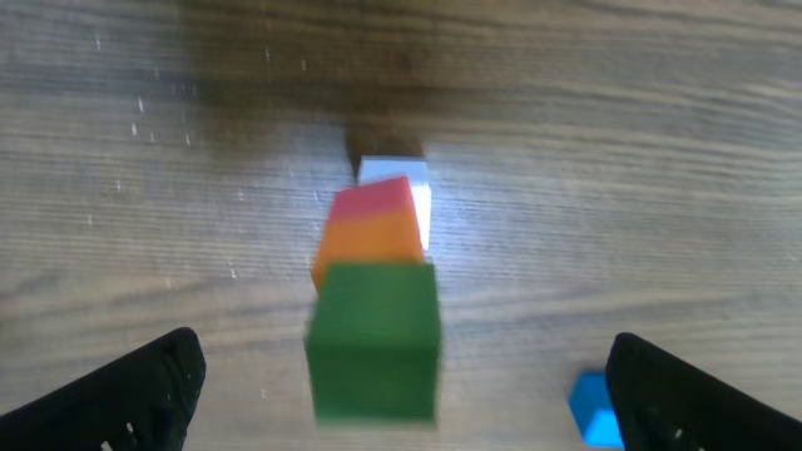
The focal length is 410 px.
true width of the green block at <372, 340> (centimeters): 2.5
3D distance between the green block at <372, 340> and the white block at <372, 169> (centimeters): 9.6
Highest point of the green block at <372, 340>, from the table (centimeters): 10.5
